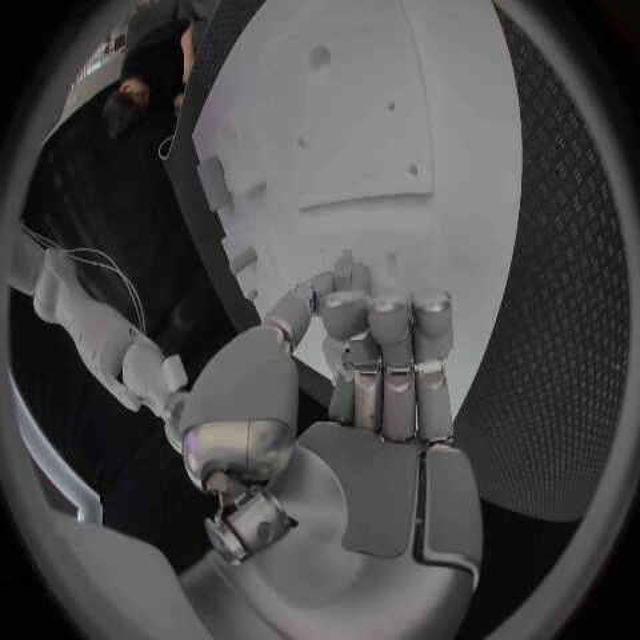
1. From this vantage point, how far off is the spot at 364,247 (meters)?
Approximately 0.127m.
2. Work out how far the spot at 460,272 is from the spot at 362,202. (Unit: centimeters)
Approximately 7.7cm.
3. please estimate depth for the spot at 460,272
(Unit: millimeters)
Approximately 96mm.
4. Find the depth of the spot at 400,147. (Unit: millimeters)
Approximately 77mm.
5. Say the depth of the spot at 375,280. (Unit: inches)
Approximately 5.4in.
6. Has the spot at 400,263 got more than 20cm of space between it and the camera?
No.
